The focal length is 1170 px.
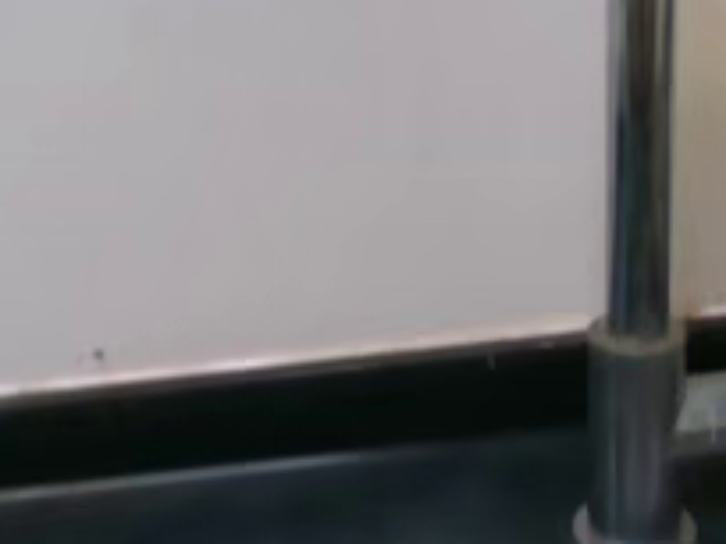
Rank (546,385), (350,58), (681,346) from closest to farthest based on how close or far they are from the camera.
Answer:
(681,346) → (350,58) → (546,385)

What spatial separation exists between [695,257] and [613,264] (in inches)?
5.28

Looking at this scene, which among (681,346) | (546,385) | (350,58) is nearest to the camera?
(681,346)

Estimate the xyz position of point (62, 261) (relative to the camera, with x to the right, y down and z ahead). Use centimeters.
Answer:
(-13.2, -0.5, 51.0)

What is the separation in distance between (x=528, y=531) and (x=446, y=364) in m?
0.086

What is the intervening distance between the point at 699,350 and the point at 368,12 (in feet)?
0.713

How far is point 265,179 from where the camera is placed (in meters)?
0.503

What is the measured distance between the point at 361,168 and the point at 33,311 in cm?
15.9

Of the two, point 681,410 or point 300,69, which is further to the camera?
point 300,69

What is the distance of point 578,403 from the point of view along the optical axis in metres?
0.534

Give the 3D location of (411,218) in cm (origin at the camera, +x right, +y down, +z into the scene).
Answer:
(2.1, -2.3, 51.3)

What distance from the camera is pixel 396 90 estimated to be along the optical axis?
19.38 inches

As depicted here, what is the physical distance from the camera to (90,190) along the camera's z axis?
1.636 feet

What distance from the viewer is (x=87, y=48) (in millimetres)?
477

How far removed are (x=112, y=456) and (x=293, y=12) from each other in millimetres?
215

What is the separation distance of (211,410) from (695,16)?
0.894 feet

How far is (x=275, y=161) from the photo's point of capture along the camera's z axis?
500 mm

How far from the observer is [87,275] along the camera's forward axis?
1.682 ft

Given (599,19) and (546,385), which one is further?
(546,385)

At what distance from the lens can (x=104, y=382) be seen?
529 mm

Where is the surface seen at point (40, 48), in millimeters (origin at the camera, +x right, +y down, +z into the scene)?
(-131, -92, 475)

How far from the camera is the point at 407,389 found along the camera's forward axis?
0.527 metres

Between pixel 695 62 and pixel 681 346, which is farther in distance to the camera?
pixel 695 62
